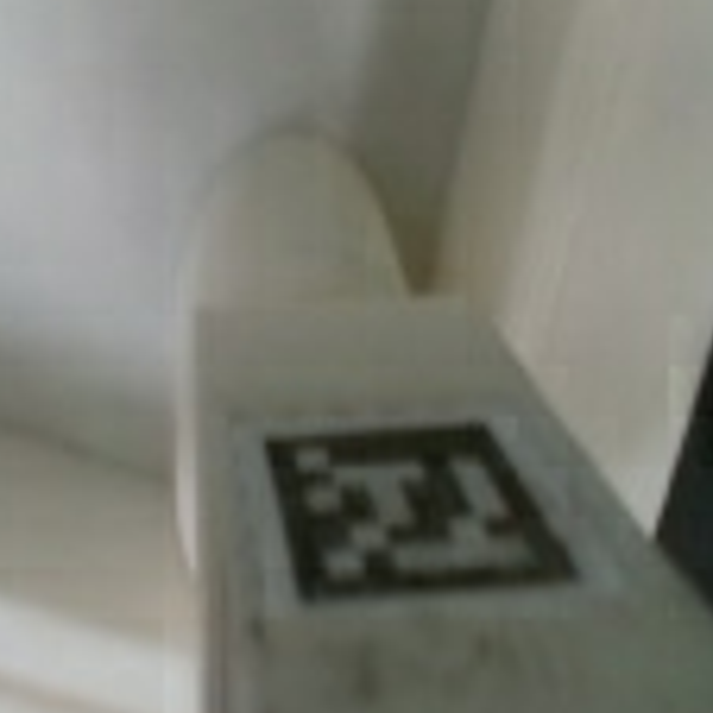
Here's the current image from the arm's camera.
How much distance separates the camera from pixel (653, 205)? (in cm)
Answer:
12.3
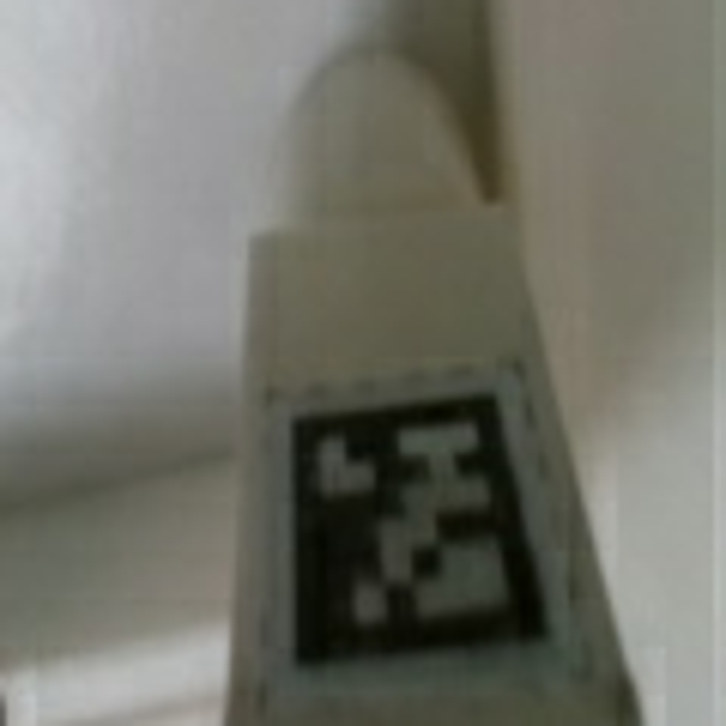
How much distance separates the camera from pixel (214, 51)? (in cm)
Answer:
13.5
